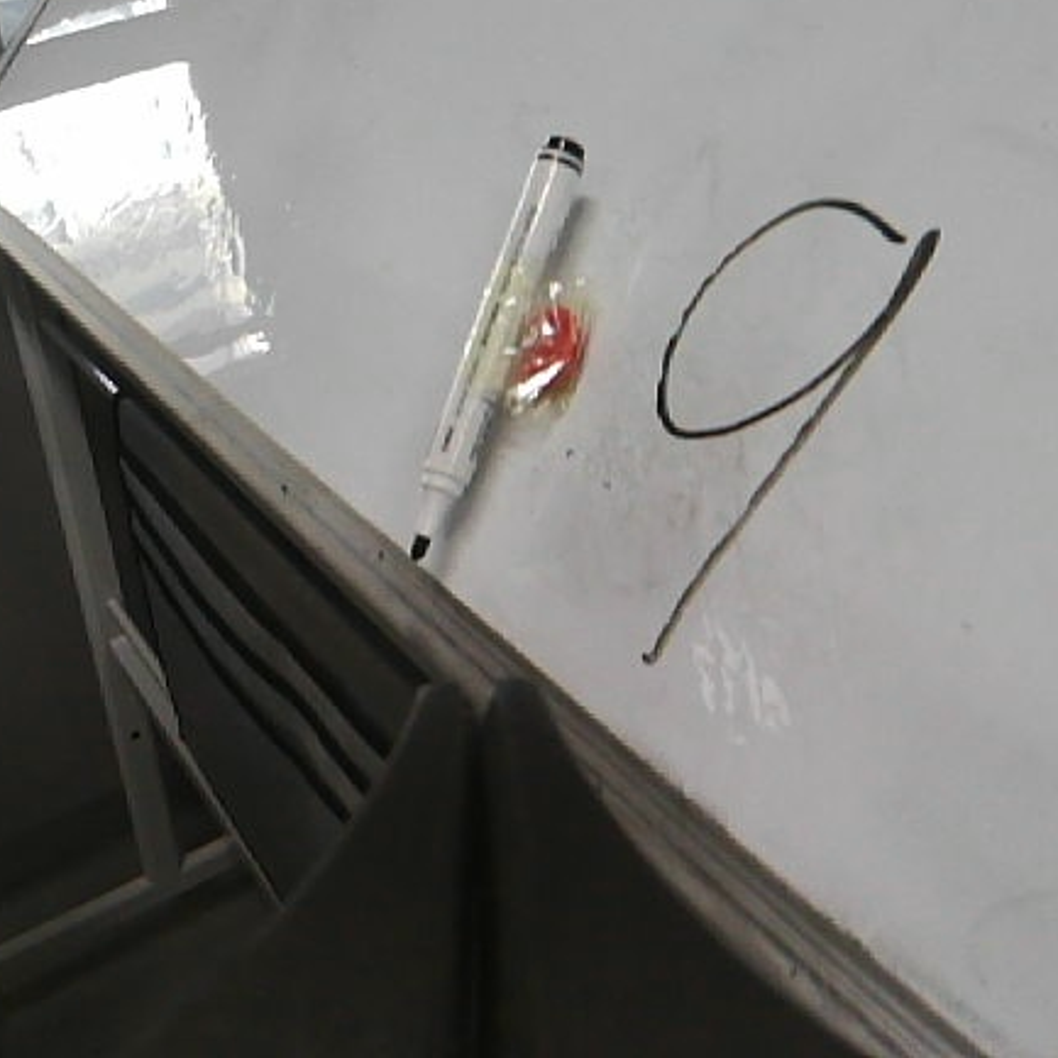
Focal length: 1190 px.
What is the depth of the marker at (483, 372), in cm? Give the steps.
Real size ≈ 13.3 cm
Edges: (417, 559), (566, 140)
Size in the image = √((566 - 417)² + (559 - 140)²) = 445 px
Distance = focal length · real size / size in the image = 1190 · 13.3 / 445 = 35.6 cm
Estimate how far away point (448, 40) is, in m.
0.469
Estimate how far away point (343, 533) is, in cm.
39.9
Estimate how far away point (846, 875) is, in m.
0.251
